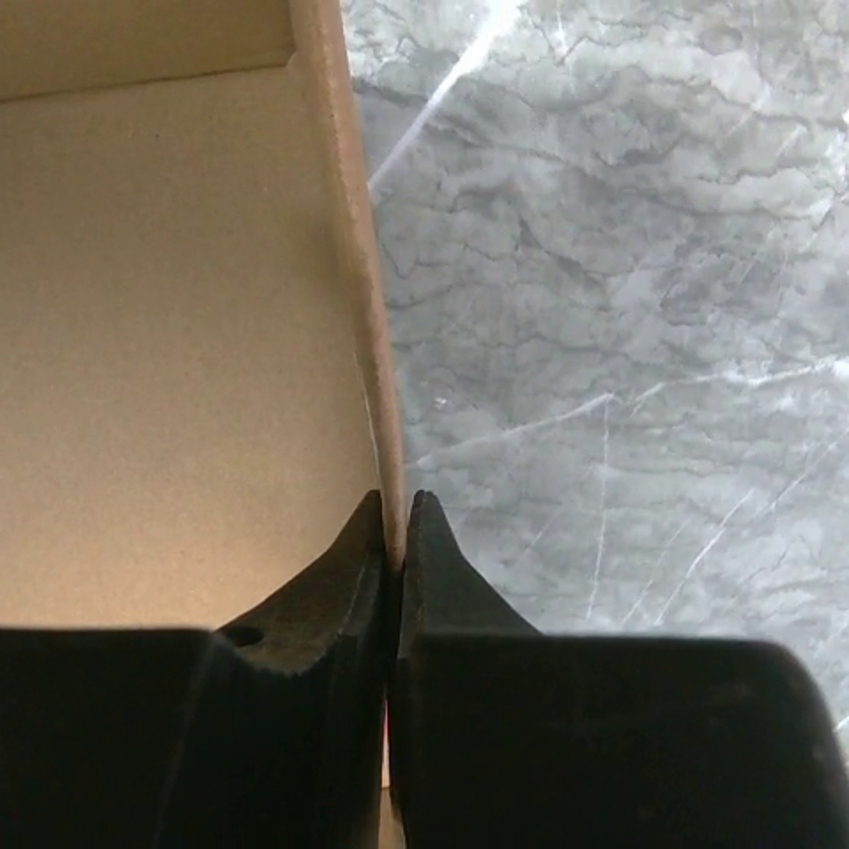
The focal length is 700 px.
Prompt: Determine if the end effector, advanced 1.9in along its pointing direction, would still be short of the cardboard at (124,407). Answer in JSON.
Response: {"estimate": false}

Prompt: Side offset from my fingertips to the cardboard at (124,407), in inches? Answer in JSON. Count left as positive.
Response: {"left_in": 3}

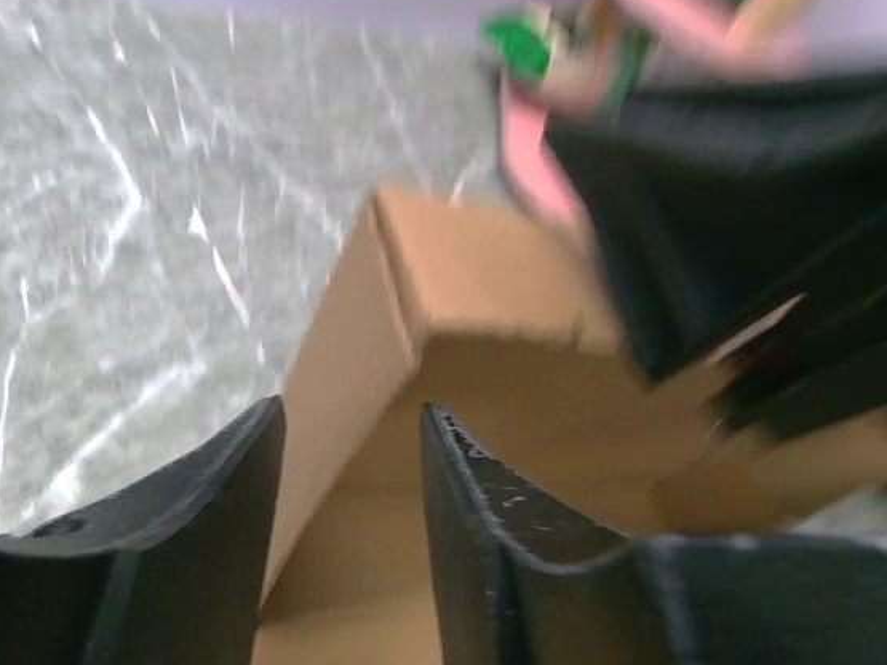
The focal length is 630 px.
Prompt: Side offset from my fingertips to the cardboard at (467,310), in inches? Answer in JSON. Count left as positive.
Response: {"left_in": -1}

